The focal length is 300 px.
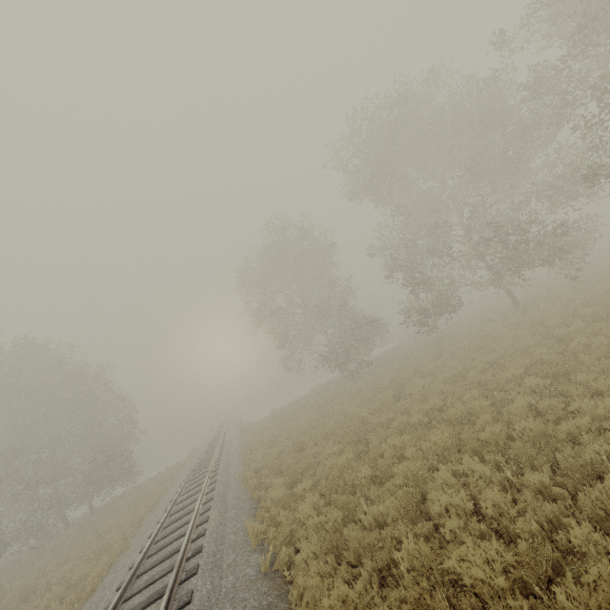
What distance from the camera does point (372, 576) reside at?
5.12 metres

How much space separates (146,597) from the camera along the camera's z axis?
7062 mm

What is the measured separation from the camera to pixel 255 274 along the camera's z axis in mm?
34000

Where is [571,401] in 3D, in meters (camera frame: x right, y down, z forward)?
(6.14, 2.23, 7.04)

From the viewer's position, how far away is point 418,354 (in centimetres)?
2258

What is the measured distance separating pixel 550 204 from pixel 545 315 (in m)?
8.05

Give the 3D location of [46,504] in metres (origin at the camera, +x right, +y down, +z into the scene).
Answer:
(-18.31, 14.13, 21.58)

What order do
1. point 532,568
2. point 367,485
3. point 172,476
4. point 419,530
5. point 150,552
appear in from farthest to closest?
point 172,476 → point 150,552 → point 367,485 → point 419,530 → point 532,568

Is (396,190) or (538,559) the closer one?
(538,559)

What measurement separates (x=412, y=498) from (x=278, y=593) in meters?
3.07

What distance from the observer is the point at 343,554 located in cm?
603

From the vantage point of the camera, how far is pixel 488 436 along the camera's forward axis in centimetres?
691

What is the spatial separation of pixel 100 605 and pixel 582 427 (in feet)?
40.5

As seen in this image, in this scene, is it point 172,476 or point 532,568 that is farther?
point 172,476

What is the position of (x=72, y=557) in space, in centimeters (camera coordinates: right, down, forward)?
(-1227, 1333, 1612)

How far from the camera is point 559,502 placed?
4.76 m

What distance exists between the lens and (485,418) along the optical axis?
7805mm

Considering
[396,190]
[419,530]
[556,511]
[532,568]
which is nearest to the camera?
[532,568]

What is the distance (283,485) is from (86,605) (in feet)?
20.8

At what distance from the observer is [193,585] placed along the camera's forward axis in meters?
6.65

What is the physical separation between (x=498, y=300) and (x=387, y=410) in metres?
22.8

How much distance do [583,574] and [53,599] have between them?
1579cm

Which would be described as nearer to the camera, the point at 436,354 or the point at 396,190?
the point at 436,354
